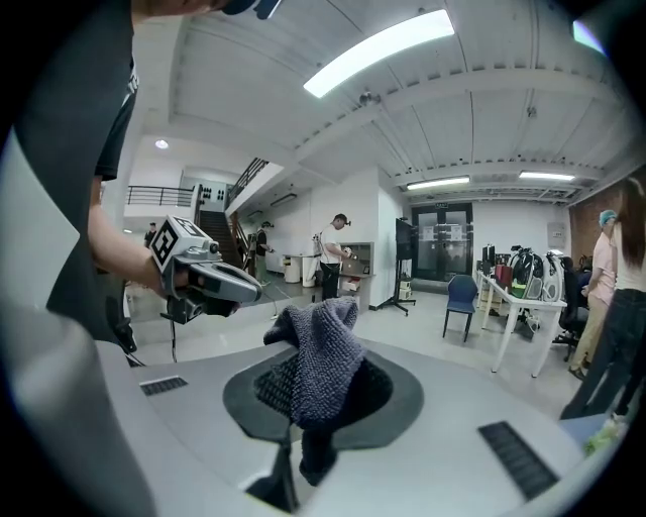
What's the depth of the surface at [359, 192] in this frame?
309.5 cm
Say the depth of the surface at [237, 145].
180.5 cm
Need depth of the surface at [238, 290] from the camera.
18.9 cm
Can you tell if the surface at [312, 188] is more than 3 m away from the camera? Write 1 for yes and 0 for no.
1
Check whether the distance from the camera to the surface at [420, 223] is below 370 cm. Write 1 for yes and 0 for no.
0
